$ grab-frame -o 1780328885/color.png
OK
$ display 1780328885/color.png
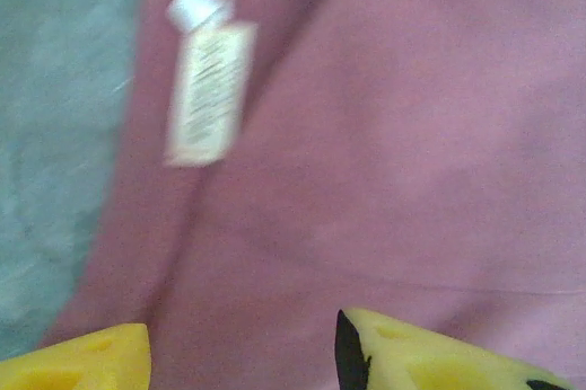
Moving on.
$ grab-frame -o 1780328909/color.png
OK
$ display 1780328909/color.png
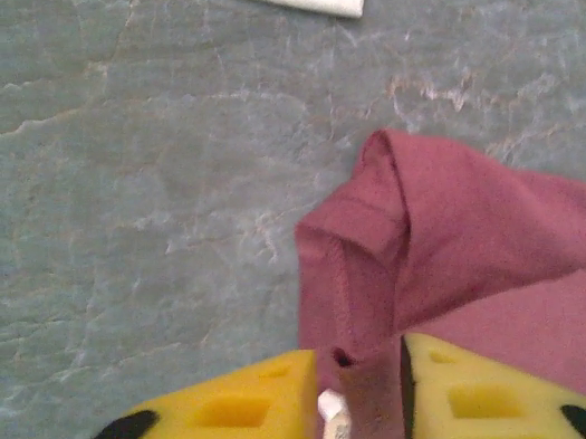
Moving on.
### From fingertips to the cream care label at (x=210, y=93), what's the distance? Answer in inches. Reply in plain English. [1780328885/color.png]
Distance is 2.7 inches.

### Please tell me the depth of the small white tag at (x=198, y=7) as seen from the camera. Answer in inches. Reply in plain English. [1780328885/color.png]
5.0 inches.

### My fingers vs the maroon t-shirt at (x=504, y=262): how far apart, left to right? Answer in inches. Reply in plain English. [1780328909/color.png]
That's 2.4 inches right.

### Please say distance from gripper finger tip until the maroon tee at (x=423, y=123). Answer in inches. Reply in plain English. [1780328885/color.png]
Looks like 3.6 inches.

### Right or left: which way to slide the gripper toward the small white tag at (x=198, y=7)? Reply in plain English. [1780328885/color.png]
Left, as far as I can tell.

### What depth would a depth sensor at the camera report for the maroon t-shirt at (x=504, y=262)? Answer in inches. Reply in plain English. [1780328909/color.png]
Close to 7.1 inches.

